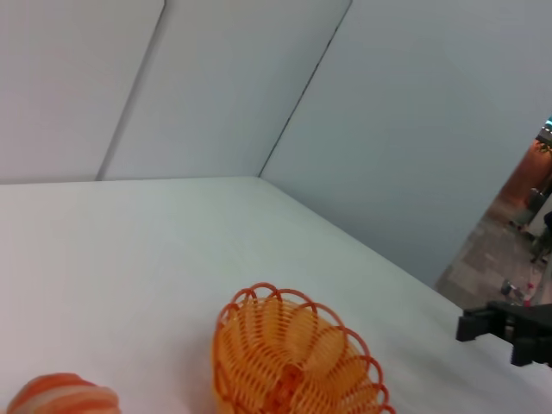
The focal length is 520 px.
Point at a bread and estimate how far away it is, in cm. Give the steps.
Pixel: (60, 396)
Endpoints: (17, 393), (116, 393)
Size in pixels = 116 - 17 = 99 px
Physical size ≈ 4.7 cm
Distance from the camera = focal length · physical size / size in pixels = 520 · 4.7 / 99 = 24.7 cm
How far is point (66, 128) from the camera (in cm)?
51.5
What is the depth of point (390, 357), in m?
0.57
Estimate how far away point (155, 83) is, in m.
0.58
